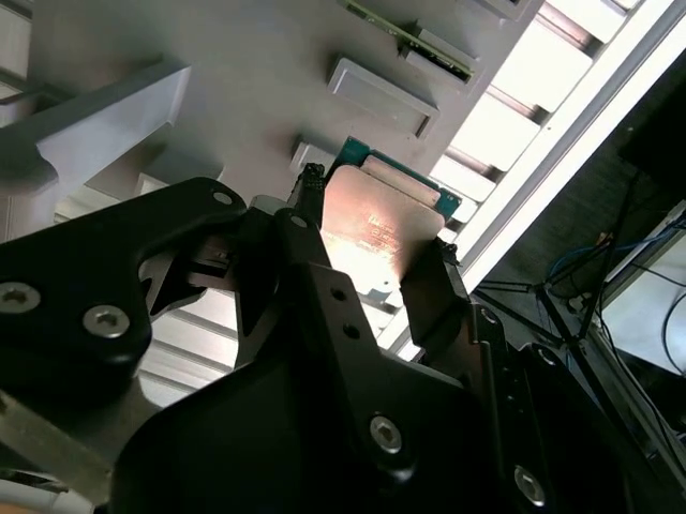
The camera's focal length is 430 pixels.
Of pixel (674, 307) and pixel (637, 50), the camera is closer to pixel (637, 50).
Measured from the camera, pixel (228, 424) is 6.0 cm away.
From the lens, pixel (113, 343) is about 6.1 cm away.
The distance between the lens and pixel (612, 182) is 113.4 cm.
